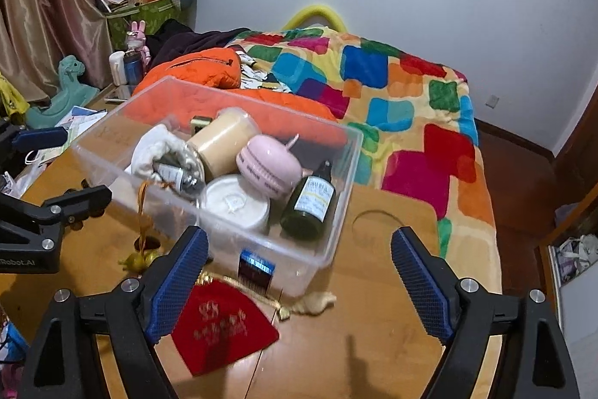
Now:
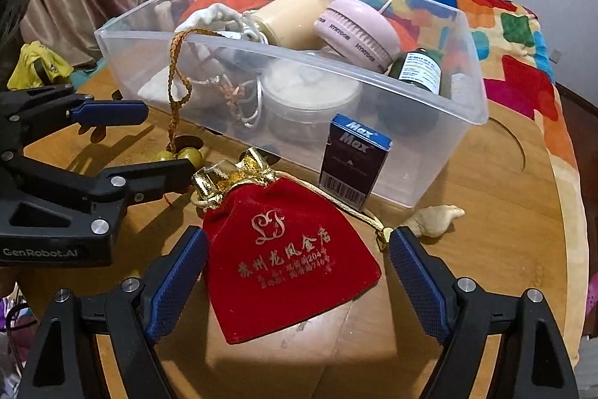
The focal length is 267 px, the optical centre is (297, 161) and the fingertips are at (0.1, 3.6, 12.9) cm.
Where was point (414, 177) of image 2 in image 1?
[303, 275]
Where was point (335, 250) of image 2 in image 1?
[249, 323]
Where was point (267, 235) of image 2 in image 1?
[208, 316]
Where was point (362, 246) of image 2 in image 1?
[266, 320]
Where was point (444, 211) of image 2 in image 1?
[322, 298]
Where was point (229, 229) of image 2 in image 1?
[186, 311]
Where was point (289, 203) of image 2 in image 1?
[220, 296]
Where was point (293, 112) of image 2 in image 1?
[221, 229]
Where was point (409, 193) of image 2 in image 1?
[297, 286]
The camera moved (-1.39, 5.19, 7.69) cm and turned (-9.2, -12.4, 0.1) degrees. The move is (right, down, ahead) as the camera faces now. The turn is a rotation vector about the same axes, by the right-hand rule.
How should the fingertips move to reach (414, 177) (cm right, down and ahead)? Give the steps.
In image 1: (303, 275)
Lens distortion: too large to triangulate
Depth ≈ 11.6 cm
Right of the camera ≈ 5.5 cm
Down from the camera ≈ 0.8 cm
From the fingertips = (right, down, depth) − fingertips = (5.5, 0.8, 11.6) − (0.1, 3.6, 12.9) = (5.4, -2.8, -1.3) cm
Between the fingers? no
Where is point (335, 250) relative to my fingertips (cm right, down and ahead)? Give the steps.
In image 1: (249, 323)
Lens distortion: too large to triangulate
Depth ≈ 11.0 cm
Right of the camera ≈ 1.7 cm
Down from the camera ≈ 3.9 cm
From the fingertips = (right, down, depth) − fingertips = (1.7, 3.9, 11.0) − (0.1, 3.6, 12.9) = (1.6, 0.3, -1.9) cm
Between the fingers? yes
